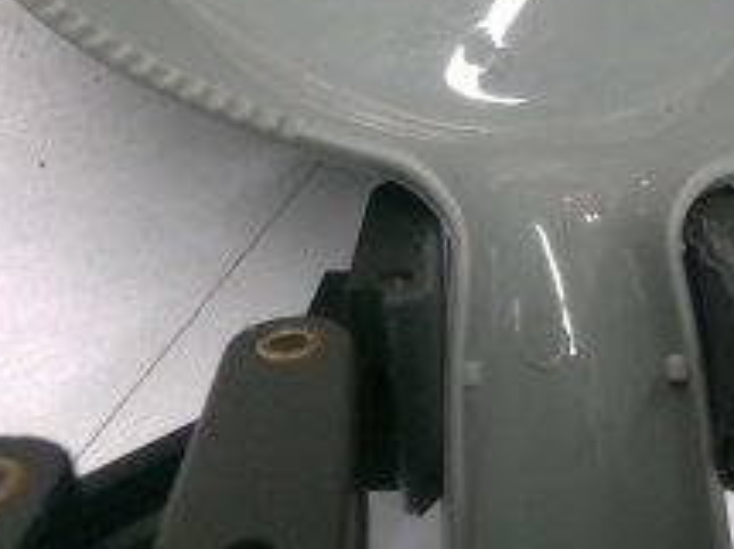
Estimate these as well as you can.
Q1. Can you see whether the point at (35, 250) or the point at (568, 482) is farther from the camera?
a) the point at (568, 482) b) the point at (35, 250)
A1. b)

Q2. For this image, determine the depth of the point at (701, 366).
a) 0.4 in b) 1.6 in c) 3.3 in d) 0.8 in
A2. c)

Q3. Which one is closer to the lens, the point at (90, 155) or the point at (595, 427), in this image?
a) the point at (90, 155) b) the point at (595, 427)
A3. b)

